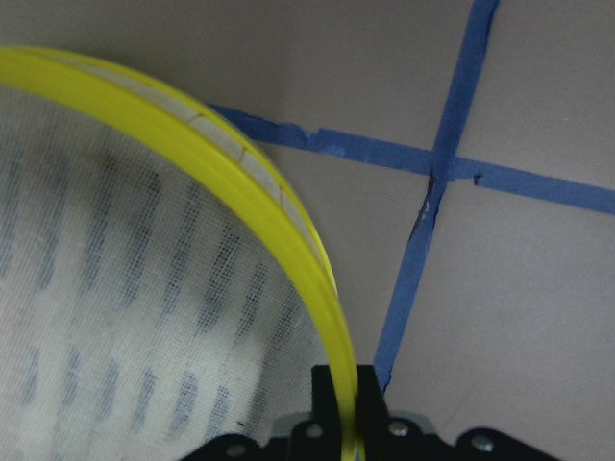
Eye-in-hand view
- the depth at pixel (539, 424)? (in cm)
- Seen from the camera, pixel (539, 424) lies at a depth of 21.6 cm.
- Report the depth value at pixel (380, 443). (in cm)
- The camera sees pixel (380, 443) at a depth of 10.8 cm.
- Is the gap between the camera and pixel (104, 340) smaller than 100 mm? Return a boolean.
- false
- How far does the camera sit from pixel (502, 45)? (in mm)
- The camera sees pixel (502, 45) at a depth of 162 mm.
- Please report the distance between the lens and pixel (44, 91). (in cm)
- Seen from the camera, pixel (44, 91) lies at a depth of 9.4 cm.
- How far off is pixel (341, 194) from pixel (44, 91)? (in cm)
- Pixel (341, 194) lies at a distance from pixel (44, 91) of about 11.0 cm.
